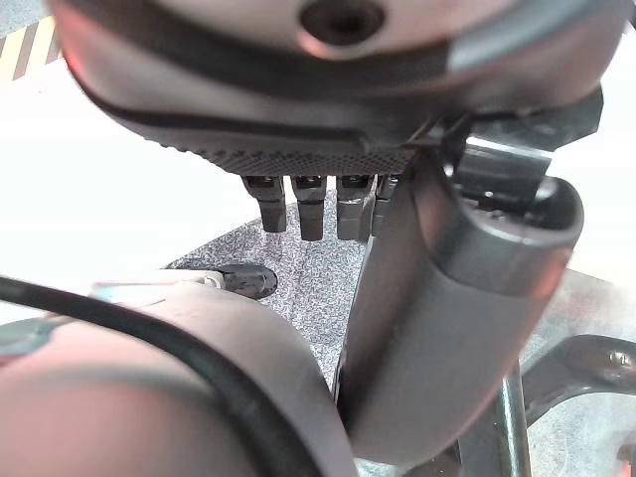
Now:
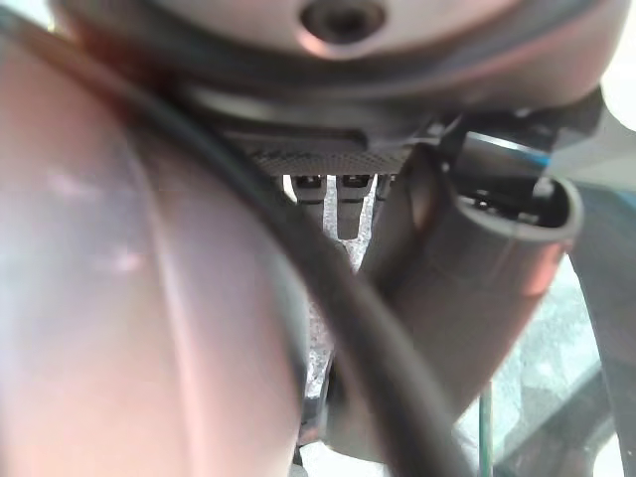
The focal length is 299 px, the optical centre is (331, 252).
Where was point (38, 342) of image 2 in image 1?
out of view
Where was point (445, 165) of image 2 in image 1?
on the gripper
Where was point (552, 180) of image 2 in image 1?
on the gripper
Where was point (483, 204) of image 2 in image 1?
on the gripper
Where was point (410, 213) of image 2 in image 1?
on the gripper
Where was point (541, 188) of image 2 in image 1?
on the gripper
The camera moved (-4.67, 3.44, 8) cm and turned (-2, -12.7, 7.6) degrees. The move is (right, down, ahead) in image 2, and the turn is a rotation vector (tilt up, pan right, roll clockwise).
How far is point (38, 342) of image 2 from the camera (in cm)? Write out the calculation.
Match in image 1: out of view, so can't triangulate
Depth ~ 4.3 cm
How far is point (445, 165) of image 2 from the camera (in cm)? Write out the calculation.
Match in image 1: it moves with the camera, so can't triangulate
Depth ~ 5.6 cm
